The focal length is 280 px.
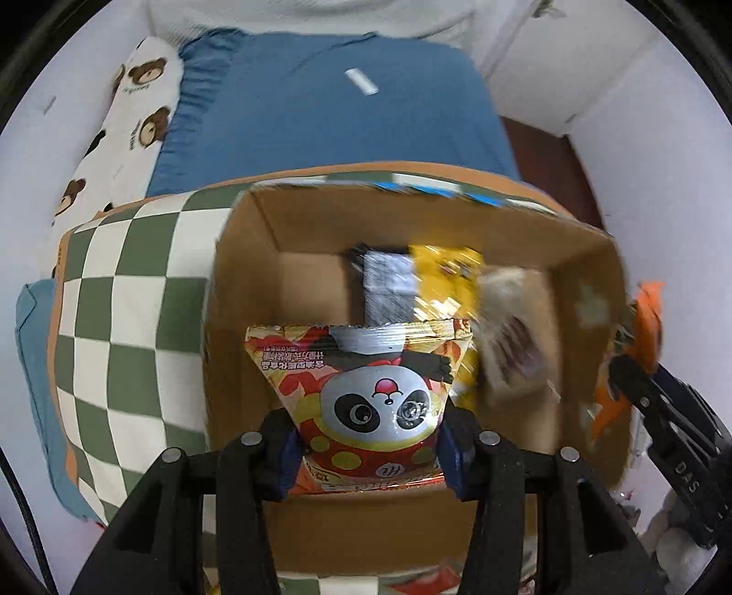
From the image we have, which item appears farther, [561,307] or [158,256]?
[561,307]

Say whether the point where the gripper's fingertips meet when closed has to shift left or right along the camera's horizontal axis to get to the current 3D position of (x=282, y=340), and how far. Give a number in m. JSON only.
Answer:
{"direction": "left", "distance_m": 0.028}

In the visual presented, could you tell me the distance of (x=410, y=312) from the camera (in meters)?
0.23

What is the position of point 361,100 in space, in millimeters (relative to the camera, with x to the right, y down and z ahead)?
(-22, -693, 733)

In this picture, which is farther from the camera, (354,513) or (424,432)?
(354,513)

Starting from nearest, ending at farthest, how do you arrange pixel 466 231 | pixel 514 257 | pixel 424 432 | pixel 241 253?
pixel 424 432
pixel 241 253
pixel 466 231
pixel 514 257

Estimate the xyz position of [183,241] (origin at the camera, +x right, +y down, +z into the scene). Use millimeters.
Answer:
(-191, -72, 240)

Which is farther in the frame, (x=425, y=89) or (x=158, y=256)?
(x=425, y=89)

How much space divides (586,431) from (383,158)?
772mm

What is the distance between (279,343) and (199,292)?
19.8 centimetres

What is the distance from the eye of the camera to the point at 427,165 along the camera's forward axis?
0.33 meters

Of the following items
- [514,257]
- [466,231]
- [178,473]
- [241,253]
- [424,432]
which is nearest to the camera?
[178,473]

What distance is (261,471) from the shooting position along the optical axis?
2.67 inches

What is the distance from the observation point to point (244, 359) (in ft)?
0.59

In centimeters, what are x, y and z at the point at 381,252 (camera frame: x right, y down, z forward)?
(1.2, -5.1, 24.1)

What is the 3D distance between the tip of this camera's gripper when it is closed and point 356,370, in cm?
4.5

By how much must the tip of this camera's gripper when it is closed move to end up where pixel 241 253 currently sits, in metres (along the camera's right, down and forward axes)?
(-0.085, -0.074, 0.042)

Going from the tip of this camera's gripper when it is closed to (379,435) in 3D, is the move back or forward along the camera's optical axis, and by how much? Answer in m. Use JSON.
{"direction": "back", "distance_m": 0.043}

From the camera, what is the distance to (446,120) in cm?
75.4

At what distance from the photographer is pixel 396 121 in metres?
0.73

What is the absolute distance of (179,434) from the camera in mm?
214

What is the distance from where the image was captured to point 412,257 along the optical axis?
0.804 feet

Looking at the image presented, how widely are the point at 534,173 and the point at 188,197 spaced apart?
1.88 m

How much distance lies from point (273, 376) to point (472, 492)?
0.239 ft

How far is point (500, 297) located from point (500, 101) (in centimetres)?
190.3

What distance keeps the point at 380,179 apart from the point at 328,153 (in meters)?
0.51

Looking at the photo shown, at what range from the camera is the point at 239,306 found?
0.18 metres
